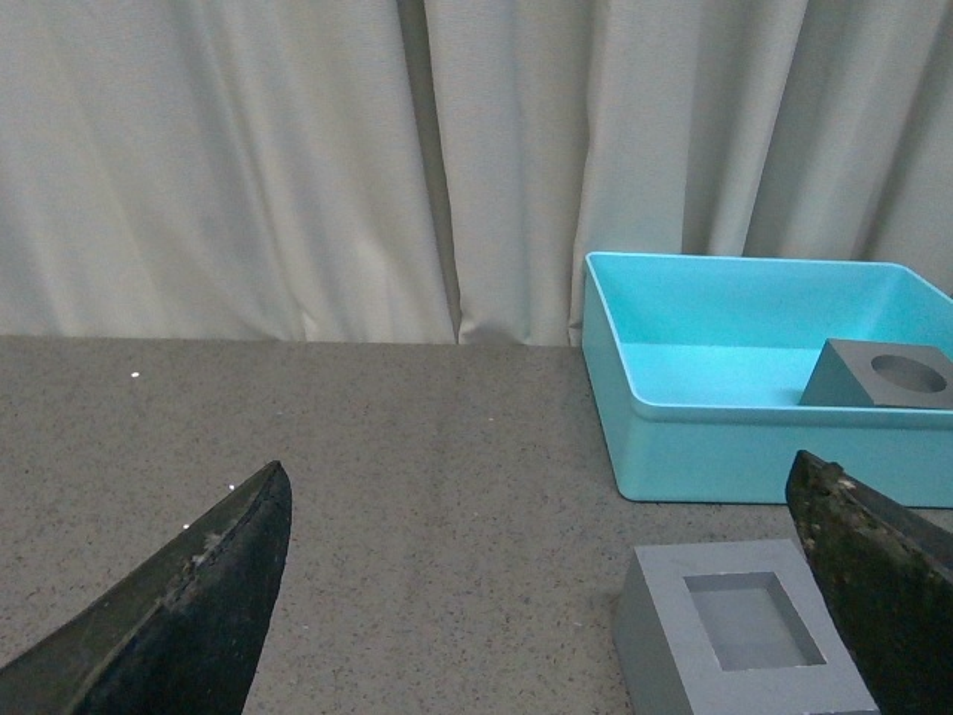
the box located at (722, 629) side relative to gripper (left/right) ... right
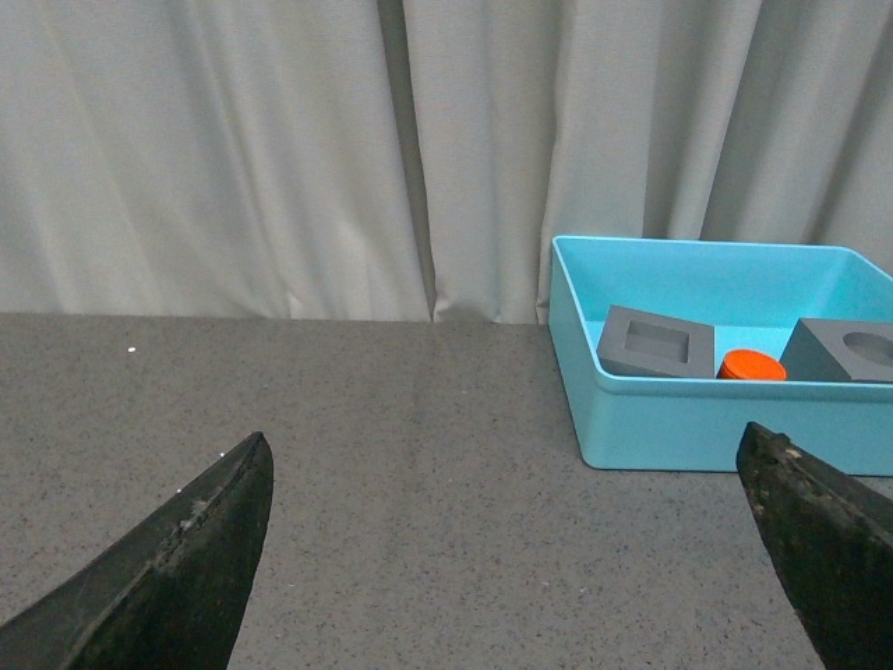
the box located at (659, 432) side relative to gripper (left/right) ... right
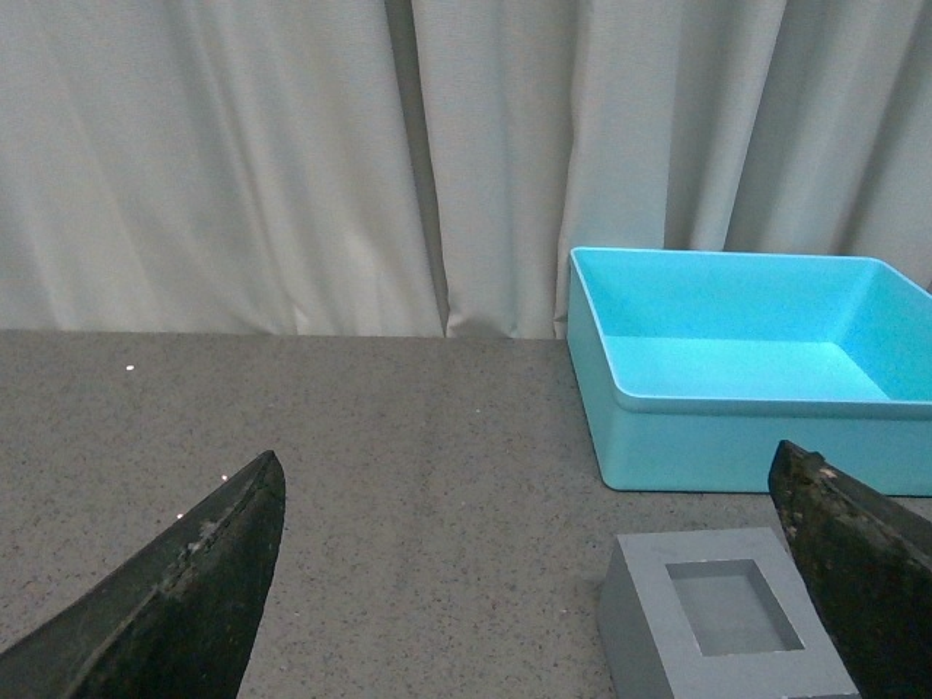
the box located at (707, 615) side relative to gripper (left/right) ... right
